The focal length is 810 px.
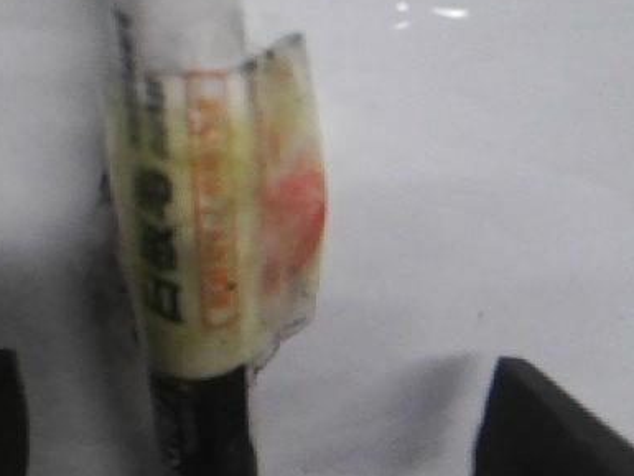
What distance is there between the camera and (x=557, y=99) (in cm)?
12.4

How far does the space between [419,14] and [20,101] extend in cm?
5.8

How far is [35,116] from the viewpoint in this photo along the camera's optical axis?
4.47 inches

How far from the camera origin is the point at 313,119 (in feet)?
0.375

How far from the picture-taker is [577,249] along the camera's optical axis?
137 mm

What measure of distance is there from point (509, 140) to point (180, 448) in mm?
66

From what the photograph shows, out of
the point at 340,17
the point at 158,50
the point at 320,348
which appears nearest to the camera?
the point at 158,50

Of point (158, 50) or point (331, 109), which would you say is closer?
point (158, 50)

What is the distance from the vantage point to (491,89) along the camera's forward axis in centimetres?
12.2

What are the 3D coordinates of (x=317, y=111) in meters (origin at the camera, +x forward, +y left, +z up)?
(0.117, 0.000, 0.018)

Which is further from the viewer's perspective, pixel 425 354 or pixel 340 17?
pixel 425 354

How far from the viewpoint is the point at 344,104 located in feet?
0.391

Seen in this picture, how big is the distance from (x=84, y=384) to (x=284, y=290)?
0.138ft

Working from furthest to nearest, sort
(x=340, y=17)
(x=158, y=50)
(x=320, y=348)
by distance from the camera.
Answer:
1. (x=320, y=348)
2. (x=340, y=17)
3. (x=158, y=50)

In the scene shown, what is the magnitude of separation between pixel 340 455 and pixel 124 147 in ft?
0.257

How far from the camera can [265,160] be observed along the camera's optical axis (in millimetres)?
101

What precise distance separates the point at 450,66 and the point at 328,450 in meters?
0.071

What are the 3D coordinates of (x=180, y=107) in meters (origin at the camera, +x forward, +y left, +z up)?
(0.088, 0.015, 0.014)

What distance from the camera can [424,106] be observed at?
12.1 cm

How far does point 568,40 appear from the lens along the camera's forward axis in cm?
12.0

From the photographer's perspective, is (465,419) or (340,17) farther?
(465,419)

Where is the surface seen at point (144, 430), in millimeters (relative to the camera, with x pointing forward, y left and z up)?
(140, 30, -33)

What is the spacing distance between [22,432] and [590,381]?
95 millimetres
